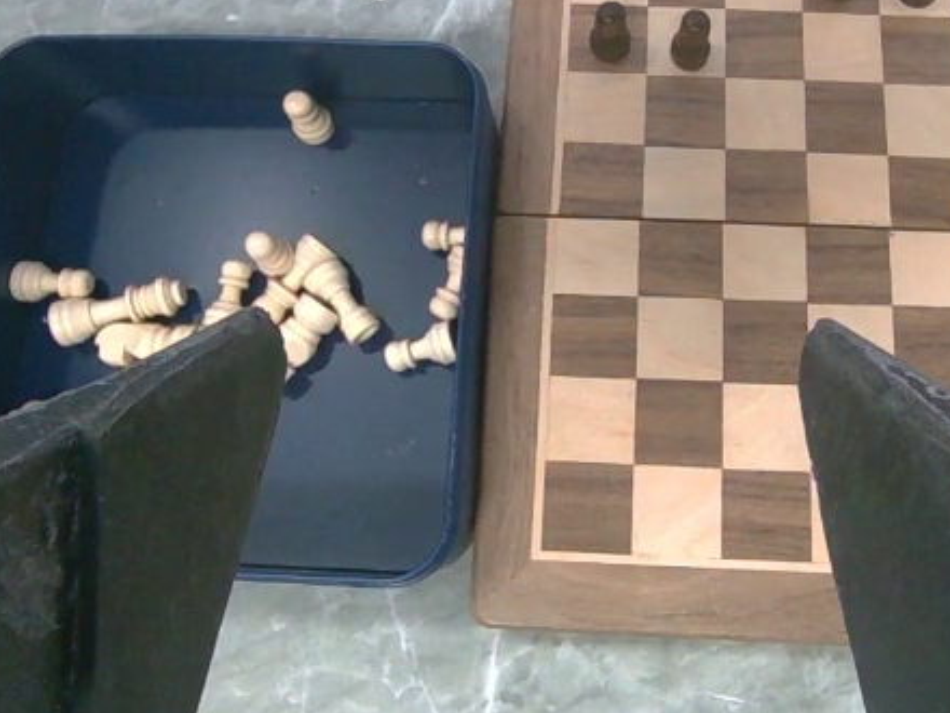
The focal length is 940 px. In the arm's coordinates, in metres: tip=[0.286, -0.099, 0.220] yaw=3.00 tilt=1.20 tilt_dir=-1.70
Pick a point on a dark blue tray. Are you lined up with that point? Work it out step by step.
Dark blue tray: pixel (137, 160)
Spot straight below the gripper: (565, 437)
Gap right in the image ≈ -0.180 m
Gap up in the image ≈ 0.111 m
Image right, in the arm's axes = (cos(yaw), sin(yaw)) = (cos(3.00), sin(3.00)) = (-0.990, 0.141)
Image up, in the arm's axes = (-sin(yaw), cos(yaw)) = (-0.141, -0.990)
Move = gap right · image right + gap up · image up = -0.180 · (-0.990, 0.141) + 0.111 · (-0.141, -0.990) = (0.163, -0.135) m
New position = tip + move = (0.286, -0.099) + (0.163, -0.135) = (0.449, -0.234) m
Length of the move = √(0.163² + (-0.135)²) = 0.212 m
Lined up (within 0.02 m)? 0.212 ≥ 0.02, so no
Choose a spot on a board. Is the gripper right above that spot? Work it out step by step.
Board: pixel (918, 178)
Spot straight below the gripper: (565, 437)
Gap right in the image ≈ 0.131 m
Gap up in the image ≈ 0.096 m
Image right, in the arm's axes = (cos(yaw), sin(yaw)) = (cos(3.00), sin(3.00)) = (-0.990, 0.141)
Image up, in the arm's axes = (-sin(yaw), cos(yaw)) = (-0.141, -0.990)
Move = gap right · image right + gap up · image up = 0.131 · (-0.990, 0.141) + 0.096 · (-0.141, -0.990) = (-0.143, -0.077) m
New position = tip + move = (0.286, -0.099) + (-0.143, -0.077) = (0.143, -0.176) m
Length of the move = √((-0.143)² + (-0.077)²) = 0.162 m
Lined up (within 0.02 m)? 0.162 ≥ 0.02, so no
